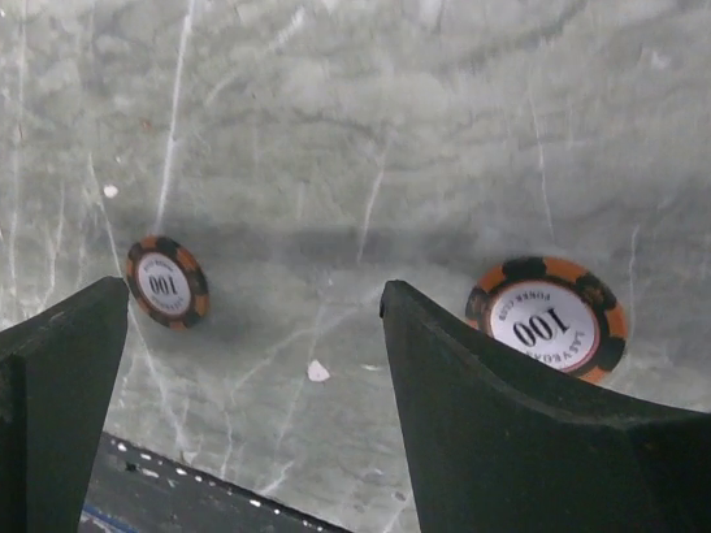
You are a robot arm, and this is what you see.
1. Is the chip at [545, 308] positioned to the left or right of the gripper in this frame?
Right
